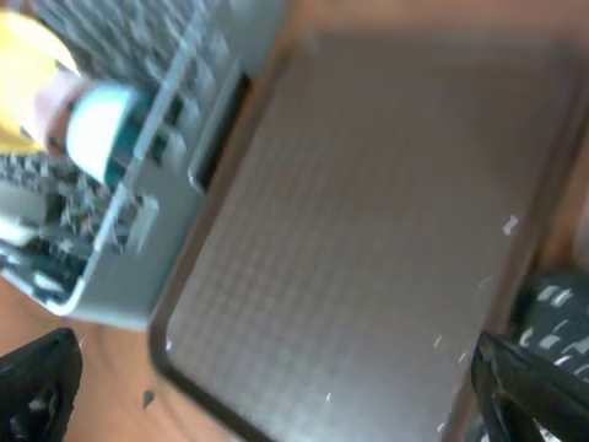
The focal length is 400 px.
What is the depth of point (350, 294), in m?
0.34
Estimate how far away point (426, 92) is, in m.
0.36
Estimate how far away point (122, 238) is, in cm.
38.6
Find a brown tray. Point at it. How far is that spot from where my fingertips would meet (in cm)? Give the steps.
Where the fingertips would meet: pixel (270, 365), depth ≈ 9.5 cm
Brown tray: pixel (352, 265), depth ≈ 34.7 cm
Ahead = object depth - fingertip depth = 34.7 - 9.5 = 25.2 cm
Right of the fingertips ≈ 7.1 cm
Down from the fingertips ≈ 0.6 cm
Straight-line distance = √(ahead² + right² + down²) = √(25.2² + 7.1² + 0.6²) = 26.2 cm
